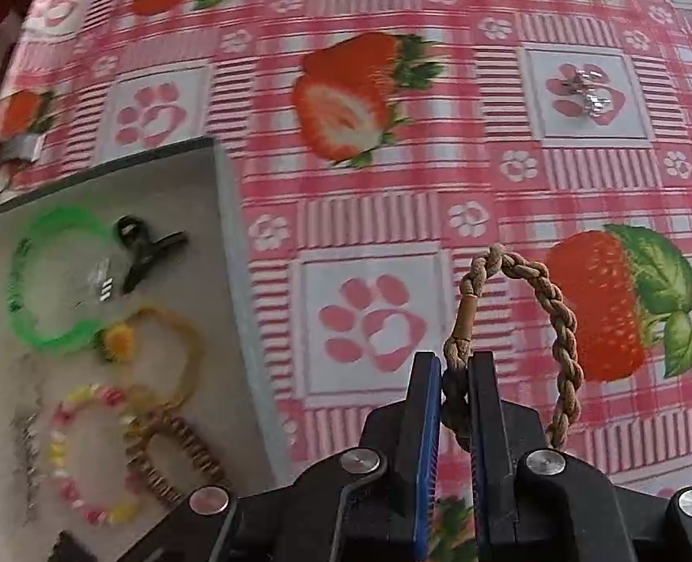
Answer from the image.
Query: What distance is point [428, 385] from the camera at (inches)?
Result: 4.2 inches
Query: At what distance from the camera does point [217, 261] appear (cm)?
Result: 23.2 centimeters
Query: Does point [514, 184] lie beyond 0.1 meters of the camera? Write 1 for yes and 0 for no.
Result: 1
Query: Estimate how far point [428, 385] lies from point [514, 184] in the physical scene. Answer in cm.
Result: 15.9 centimeters
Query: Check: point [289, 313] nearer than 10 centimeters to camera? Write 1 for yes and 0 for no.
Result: 0
